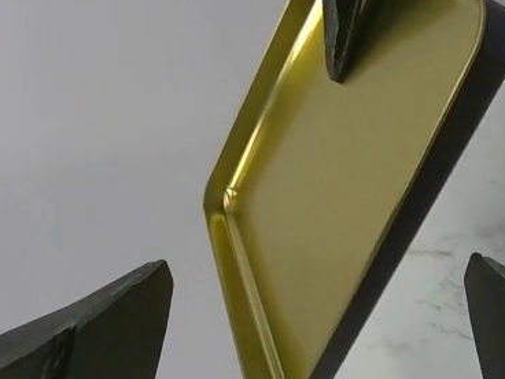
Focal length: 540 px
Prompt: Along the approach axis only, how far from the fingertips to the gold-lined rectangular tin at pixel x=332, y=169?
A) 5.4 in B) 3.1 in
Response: B)

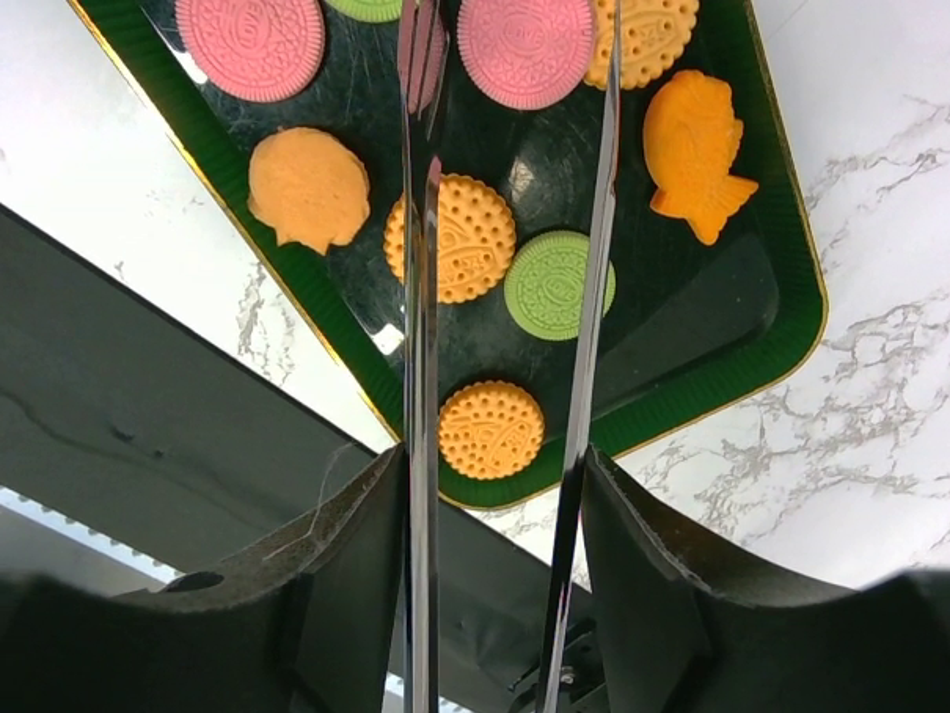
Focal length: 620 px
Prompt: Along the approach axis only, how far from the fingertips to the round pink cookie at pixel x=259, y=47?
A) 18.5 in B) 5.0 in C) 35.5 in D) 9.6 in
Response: B)

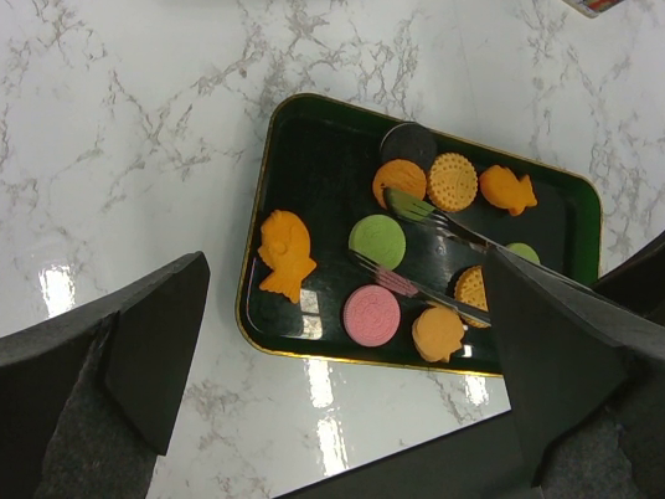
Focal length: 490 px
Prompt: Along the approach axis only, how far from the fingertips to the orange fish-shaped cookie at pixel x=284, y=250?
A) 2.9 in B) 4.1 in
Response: B)

